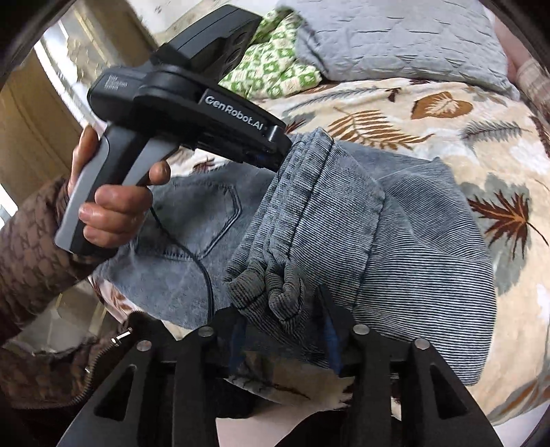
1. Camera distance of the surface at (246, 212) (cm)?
Around 20.5 cm.
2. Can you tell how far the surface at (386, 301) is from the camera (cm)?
9.8 cm, roughly.
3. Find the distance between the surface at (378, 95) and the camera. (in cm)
It's about 30.0 cm away.
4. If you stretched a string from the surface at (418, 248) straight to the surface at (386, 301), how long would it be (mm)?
The distance is about 37 mm.
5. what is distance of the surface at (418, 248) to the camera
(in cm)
That's 10.4 cm.
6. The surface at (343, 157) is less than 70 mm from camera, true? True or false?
False.
